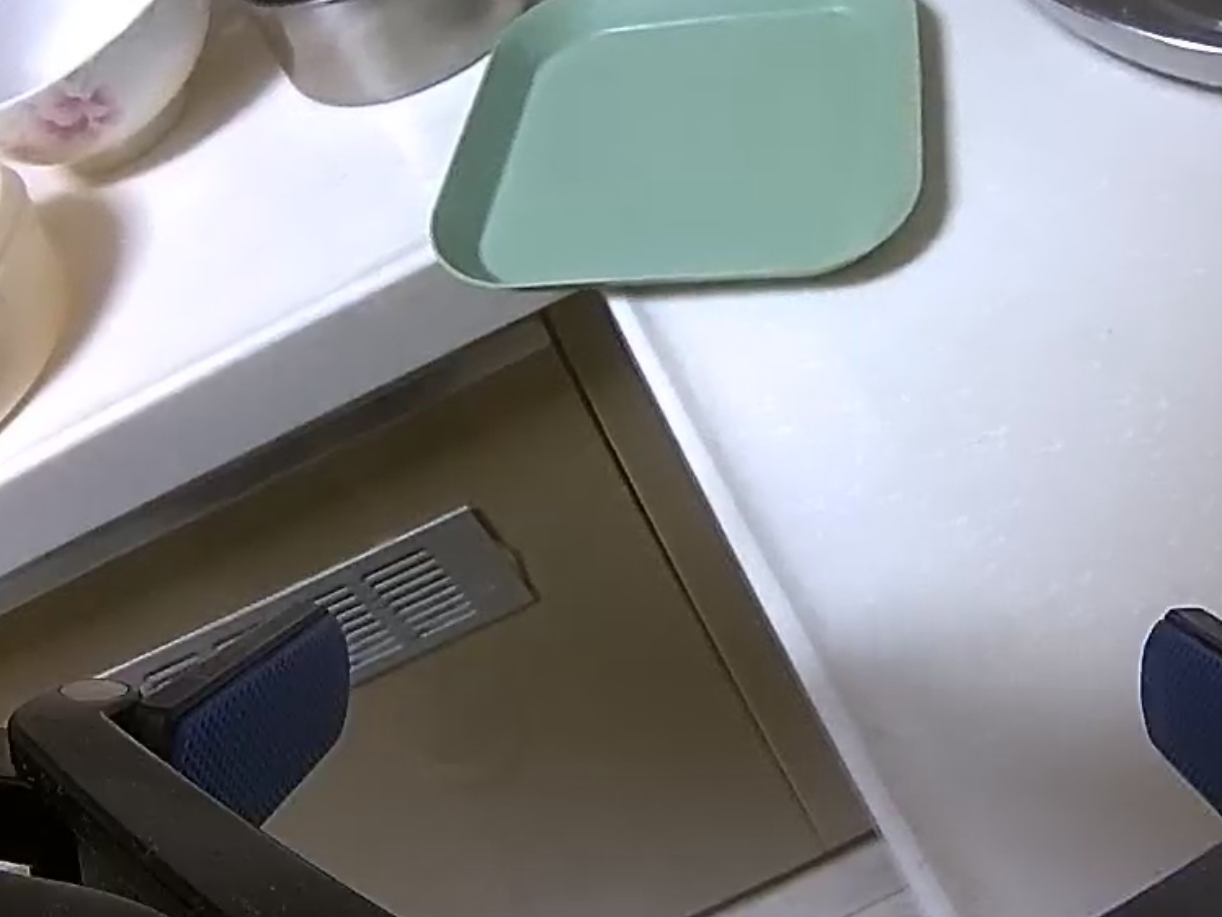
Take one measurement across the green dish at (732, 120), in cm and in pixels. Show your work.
Physical size ≈ 13.7 cm
Opposite edges: (461, 137), (919, 113)
Apparent size = √((919 − 461)² + (137 − 113)²) = 459 px
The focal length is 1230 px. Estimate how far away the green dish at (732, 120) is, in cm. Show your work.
Depth = focal length × physical size / apparent size = 1230 × 13.7 / 459 = 36.7 cm
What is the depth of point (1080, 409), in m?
0.273
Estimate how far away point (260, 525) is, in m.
0.430
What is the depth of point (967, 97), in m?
0.347
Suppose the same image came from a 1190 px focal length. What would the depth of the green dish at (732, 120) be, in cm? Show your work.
Depth = focal length × physical size / apparent size = 1190 × 13.7 / 459 = 35.5 cm
